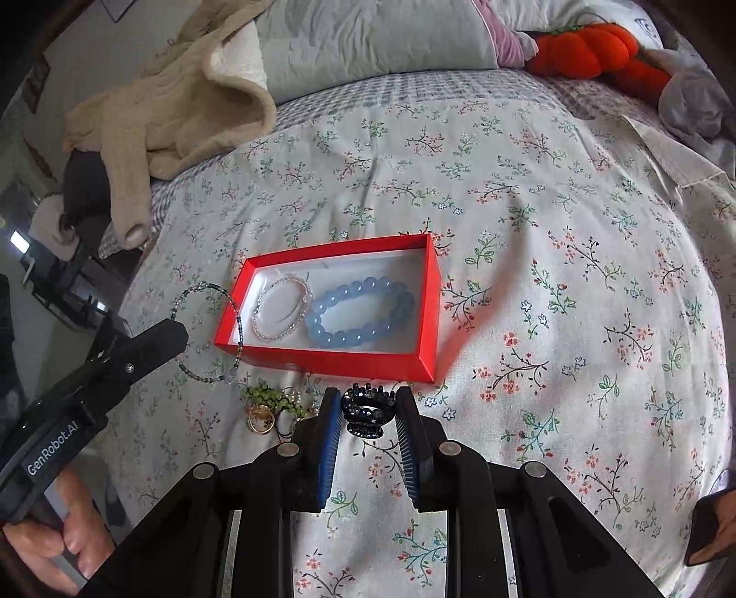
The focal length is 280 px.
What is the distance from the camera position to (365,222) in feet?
0.936

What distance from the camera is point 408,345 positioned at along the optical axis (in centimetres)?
17.5

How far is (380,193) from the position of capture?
1.004 ft

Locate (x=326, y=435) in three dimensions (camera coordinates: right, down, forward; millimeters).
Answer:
(-14, 36, 87)

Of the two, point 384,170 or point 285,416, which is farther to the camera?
point 384,170

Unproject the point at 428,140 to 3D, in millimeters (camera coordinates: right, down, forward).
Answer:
(84, -260, 335)

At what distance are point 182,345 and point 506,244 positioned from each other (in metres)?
0.261

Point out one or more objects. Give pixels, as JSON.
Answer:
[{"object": "pearl bracelet", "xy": [282, 313]}, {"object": "thin beaded bracelet", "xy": [207, 334]}]

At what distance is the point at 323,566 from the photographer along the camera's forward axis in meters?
0.149

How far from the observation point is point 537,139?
0.276 metres

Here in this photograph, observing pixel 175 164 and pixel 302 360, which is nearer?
pixel 302 360

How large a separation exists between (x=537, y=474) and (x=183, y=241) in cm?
57.2

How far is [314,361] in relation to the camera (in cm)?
19.7

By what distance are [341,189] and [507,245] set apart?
235mm

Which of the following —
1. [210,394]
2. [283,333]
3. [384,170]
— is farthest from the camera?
[384,170]

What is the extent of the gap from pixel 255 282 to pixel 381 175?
8.21 inches

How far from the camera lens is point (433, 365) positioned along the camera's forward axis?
0.641ft

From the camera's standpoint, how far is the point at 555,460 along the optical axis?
0.149 metres
